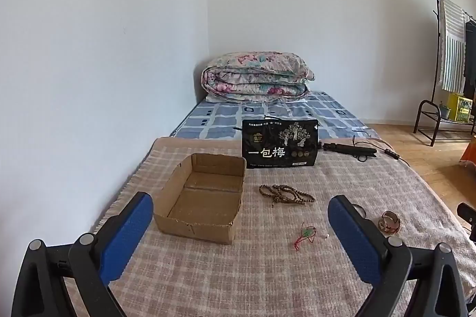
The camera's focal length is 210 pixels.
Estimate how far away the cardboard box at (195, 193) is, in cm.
50.9
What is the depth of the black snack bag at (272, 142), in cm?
65.2
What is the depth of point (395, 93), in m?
1.74
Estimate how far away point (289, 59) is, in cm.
128.4
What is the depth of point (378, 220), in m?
0.40
